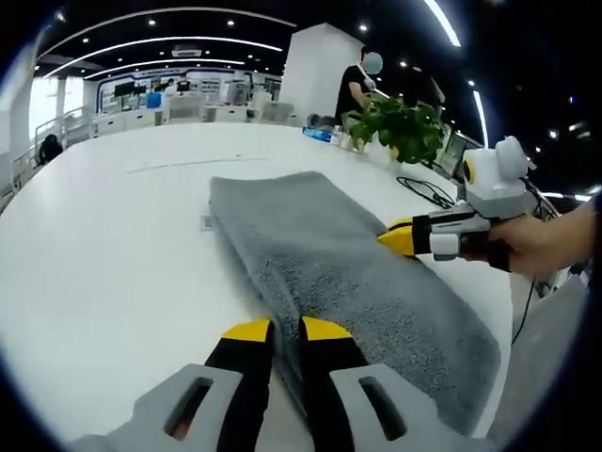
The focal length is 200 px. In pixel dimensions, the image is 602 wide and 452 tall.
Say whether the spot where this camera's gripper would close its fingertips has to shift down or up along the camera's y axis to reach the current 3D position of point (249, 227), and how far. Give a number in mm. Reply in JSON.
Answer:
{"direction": "up", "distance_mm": 52}

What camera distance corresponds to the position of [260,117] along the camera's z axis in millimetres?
2376

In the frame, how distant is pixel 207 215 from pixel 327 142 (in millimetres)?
751

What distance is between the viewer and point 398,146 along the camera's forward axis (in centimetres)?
54.1

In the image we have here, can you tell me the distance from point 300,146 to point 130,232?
0.559m

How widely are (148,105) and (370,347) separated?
360.9 cm

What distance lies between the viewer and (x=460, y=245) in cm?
13.9

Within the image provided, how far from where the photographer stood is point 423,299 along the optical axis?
5.50 inches

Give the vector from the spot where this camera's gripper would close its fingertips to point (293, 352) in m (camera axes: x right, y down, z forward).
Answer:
(0.002, 0.019, -0.026)

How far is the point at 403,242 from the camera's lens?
191 millimetres

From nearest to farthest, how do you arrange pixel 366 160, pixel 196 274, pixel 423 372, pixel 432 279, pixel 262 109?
pixel 423 372
pixel 196 274
pixel 432 279
pixel 366 160
pixel 262 109

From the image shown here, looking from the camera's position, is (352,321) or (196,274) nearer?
(352,321)

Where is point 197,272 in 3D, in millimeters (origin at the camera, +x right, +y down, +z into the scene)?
(-77, 34, 143)

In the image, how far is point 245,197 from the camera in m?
0.198

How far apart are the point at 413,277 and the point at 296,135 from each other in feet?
2.575

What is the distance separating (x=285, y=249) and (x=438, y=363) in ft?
0.495

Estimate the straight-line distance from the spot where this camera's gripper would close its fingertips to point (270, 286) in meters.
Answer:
0.018

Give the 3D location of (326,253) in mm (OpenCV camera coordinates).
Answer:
(26, 20, 159)

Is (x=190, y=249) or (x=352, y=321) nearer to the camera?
(x=352, y=321)

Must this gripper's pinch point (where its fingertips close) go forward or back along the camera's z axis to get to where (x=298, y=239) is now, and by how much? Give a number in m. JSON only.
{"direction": "forward", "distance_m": 0.038}

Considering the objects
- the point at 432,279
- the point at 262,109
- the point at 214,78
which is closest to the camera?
the point at 432,279

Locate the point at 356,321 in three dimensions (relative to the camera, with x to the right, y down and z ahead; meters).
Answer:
(0.042, 0.062, 0.119)

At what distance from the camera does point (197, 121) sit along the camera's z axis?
204.1 cm

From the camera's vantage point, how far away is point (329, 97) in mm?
2690

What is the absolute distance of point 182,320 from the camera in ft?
0.353

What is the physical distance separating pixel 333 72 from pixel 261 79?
365.4 cm

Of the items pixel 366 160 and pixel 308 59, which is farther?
pixel 308 59
